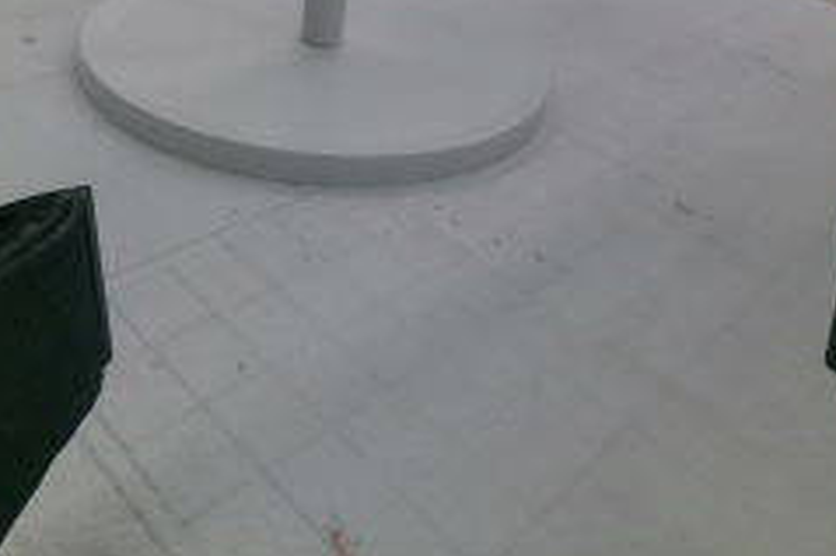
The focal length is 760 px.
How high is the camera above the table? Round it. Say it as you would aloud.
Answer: fourteen centimetres
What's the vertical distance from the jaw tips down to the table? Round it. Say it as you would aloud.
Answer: eight centimetres
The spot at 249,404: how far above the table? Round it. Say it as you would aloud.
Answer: zero centimetres
